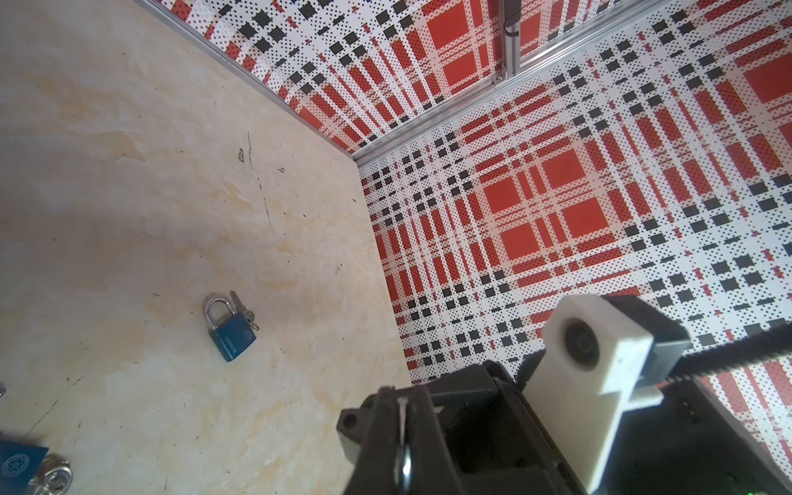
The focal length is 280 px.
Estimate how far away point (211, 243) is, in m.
0.320
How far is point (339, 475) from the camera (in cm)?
37.7
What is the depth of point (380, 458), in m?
0.064
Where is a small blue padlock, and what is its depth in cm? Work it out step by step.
Location: (232, 334)
Endpoints: (213, 293), (246, 348)
Size in the image = sqrt((246 - 213)^2 + (348 - 293)^2) = 64 px
True size ≈ 6.5 cm
Distance = focal length * true size / size in the image = 280 * 6.5 / 64 = 28.4 cm
